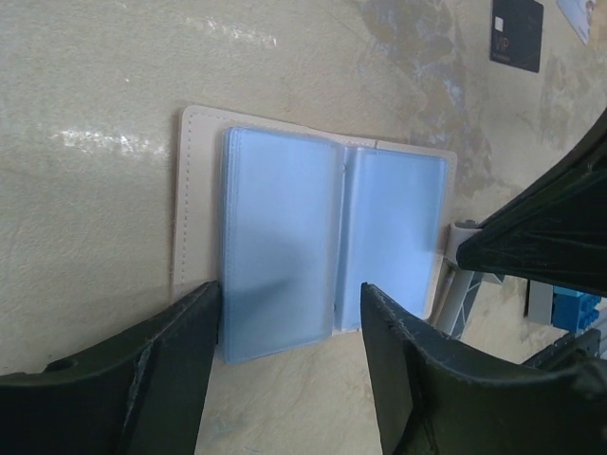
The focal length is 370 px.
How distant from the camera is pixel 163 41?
131 mm

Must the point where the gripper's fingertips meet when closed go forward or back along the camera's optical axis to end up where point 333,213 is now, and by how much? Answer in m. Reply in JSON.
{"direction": "forward", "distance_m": 0.027}

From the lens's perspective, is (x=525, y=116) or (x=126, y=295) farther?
(x=525, y=116)

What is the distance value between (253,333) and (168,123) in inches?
3.55

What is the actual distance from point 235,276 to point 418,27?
0.178 metres

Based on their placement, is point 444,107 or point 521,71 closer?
point 444,107

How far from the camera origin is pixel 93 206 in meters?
0.124

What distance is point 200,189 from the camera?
5.75 inches

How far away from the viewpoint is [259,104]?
157 mm

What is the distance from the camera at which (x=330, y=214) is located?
17.4 centimetres

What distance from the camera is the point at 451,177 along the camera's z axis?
0.253 meters

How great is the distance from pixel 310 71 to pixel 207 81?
2.05 inches

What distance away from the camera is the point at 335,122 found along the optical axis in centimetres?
18.4

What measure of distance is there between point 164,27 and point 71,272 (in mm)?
91

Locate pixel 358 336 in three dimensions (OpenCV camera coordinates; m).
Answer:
(0.028, 0.061, 0.213)

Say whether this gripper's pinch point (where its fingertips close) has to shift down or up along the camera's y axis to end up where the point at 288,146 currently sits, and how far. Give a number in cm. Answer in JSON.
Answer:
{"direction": "up", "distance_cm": 6.0}

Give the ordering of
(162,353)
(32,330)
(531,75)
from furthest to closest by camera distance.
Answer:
1. (531,75)
2. (32,330)
3. (162,353)

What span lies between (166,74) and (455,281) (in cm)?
21.1

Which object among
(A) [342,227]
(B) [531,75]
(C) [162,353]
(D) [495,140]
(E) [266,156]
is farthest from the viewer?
(B) [531,75]

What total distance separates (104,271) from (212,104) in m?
0.074

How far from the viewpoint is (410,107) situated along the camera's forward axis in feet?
0.714

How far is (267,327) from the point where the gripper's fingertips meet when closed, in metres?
0.024

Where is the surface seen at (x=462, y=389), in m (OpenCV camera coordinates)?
(0.023, 0.024, 0.055)

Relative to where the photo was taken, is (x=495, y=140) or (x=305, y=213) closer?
(x=305, y=213)

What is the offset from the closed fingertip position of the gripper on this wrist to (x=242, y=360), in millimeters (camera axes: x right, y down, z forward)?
(-20, 31, 8)

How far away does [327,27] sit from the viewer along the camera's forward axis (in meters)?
0.175

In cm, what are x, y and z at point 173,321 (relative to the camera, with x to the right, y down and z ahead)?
(-3.7, 2.5, 10.0)
